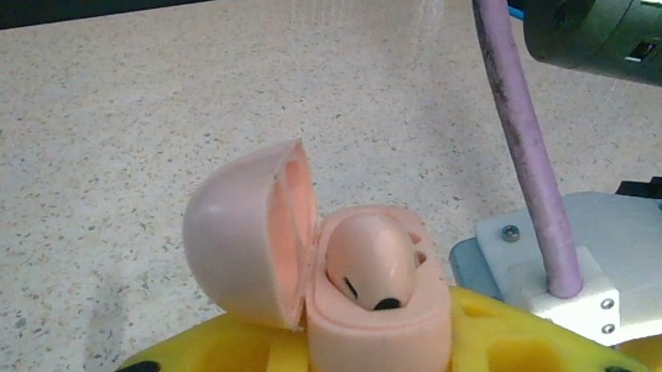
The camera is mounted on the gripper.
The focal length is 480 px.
**If tape were laid horizontally from the left edge of the picture, which would it reach only using more tape, the pink earbud at (371, 266) or the lid?**
the pink earbud

**Tap the pink earbud at (371, 266) on its side nearest the lid. Does it scoot left or right as the camera sees it?**
right

